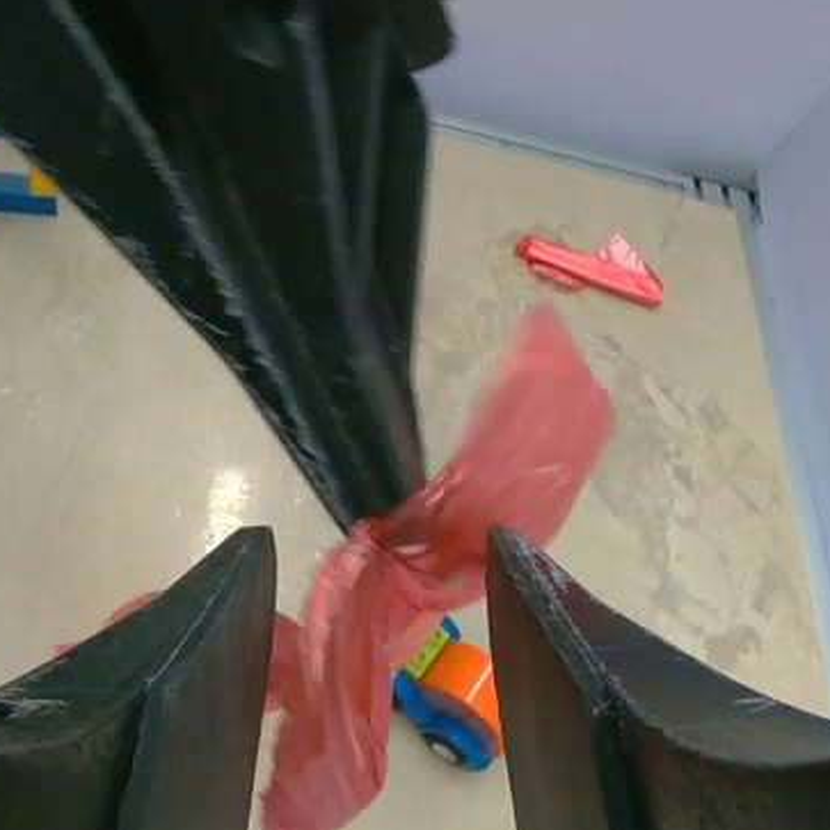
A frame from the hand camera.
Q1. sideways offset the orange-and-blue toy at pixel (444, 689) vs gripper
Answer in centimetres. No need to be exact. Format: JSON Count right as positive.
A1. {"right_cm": 3}

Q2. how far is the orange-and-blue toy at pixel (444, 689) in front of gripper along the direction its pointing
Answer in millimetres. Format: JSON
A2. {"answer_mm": 126}

